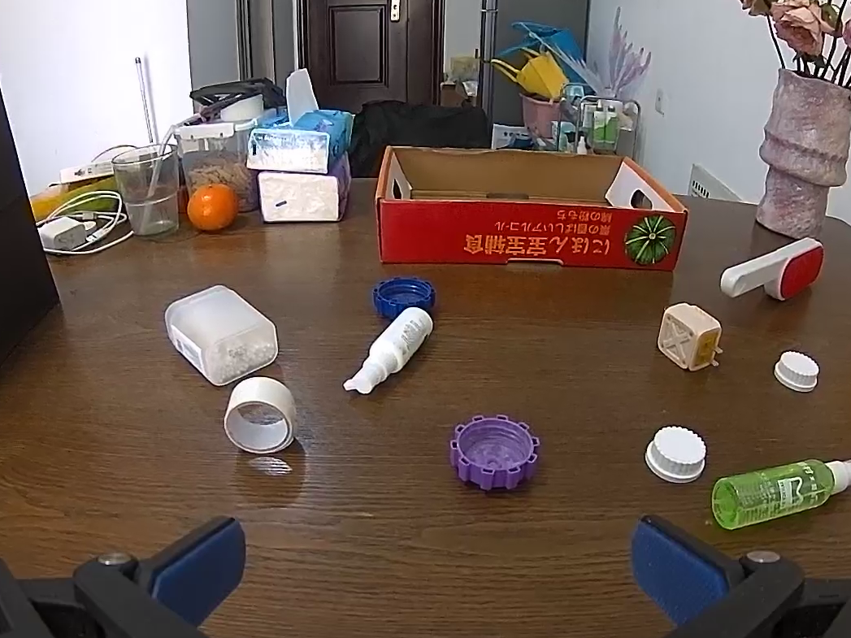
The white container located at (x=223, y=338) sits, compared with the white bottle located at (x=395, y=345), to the left in the photo.
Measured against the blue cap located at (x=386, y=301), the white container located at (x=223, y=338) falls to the left in the image.
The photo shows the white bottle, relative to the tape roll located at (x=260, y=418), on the right.
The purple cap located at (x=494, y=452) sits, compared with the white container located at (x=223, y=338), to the right in the photo.
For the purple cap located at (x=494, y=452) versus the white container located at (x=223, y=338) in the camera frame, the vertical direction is down.
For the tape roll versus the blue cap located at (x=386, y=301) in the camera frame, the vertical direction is down.
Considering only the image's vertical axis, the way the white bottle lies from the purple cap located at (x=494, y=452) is up.
